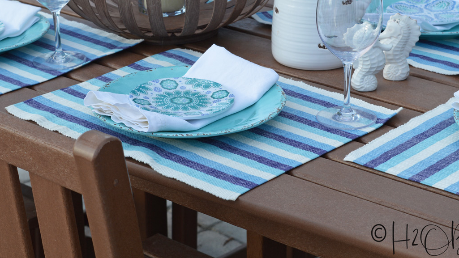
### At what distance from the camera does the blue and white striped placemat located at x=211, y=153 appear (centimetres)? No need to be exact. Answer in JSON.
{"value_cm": 131}

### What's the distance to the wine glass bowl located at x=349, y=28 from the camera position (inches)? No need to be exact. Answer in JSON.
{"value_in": 52}

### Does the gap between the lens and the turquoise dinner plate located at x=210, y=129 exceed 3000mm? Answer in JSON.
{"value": false}

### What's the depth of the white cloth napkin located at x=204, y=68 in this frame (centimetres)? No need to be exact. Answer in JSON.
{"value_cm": 151}

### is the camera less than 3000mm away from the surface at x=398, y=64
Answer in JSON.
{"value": true}

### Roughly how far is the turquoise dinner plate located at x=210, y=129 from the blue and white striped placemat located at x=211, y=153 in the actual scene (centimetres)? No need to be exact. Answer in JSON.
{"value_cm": 4}

